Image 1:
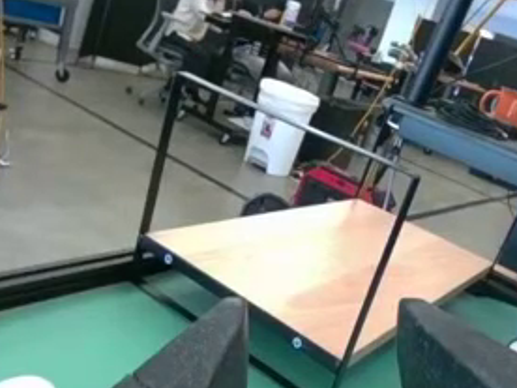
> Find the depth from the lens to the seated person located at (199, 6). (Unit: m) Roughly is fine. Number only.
4.0
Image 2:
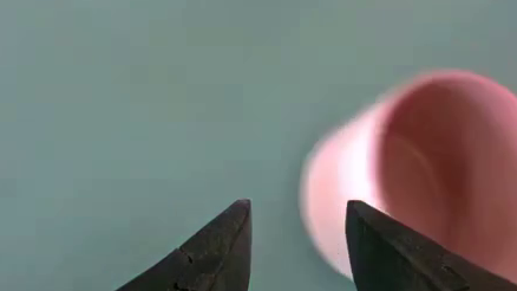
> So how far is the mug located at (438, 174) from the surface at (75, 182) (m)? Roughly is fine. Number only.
0.2
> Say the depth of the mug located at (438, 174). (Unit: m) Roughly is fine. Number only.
0.2
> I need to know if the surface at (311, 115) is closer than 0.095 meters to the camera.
No.
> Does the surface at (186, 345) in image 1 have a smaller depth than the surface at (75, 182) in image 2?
Yes.
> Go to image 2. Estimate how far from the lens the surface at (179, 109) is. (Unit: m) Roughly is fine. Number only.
0.2
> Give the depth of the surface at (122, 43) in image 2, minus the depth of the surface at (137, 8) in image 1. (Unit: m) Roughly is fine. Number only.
-4.0
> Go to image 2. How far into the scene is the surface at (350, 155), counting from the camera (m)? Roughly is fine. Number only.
0.2
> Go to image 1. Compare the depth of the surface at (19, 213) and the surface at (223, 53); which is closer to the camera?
surface at (19, 213)
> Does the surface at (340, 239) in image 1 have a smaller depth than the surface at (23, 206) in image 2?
No.
